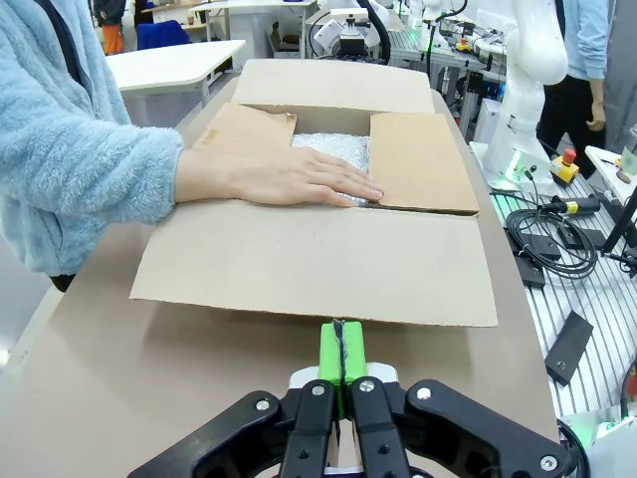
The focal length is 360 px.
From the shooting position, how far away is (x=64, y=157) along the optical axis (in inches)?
11.83

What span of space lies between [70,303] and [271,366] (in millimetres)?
280

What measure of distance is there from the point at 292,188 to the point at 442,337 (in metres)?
0.228

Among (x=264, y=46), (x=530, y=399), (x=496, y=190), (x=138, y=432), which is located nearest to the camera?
(x=138, y=432)

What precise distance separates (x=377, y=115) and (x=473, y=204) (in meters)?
0.234

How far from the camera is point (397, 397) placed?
103 millimetres

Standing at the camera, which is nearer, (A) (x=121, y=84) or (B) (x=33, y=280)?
(A) (x=121, y=84)

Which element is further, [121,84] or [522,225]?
[121,84]

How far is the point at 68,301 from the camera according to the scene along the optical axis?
1.250ft

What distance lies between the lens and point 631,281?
61.8cm

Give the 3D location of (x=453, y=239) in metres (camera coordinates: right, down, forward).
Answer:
(0.126, -0.016, 0.335)

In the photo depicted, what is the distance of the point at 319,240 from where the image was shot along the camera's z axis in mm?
339

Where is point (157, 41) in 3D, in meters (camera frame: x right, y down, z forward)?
(-1.455, -1.875, 2.522)

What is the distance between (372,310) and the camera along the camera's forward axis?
0.294 m

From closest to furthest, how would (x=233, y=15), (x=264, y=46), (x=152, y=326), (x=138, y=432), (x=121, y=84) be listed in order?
1. (x=138, y=432)
2. (x=152, y=326)
3. (x=121, y=84)
4. (x=233, y=15)
5. (x=264, y=46)

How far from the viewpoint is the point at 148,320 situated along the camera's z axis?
0.373m

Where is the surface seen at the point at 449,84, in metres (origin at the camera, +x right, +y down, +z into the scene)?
(0.916, -1.252, 2.313)

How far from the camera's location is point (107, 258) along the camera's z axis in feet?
1.427

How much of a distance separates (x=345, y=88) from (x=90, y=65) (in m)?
0.435

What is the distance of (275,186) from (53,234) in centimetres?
37.2

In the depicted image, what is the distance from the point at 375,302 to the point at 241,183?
0.597ft

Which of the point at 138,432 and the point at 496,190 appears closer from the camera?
the point at 138,432

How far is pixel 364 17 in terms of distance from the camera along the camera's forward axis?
0.600 meters
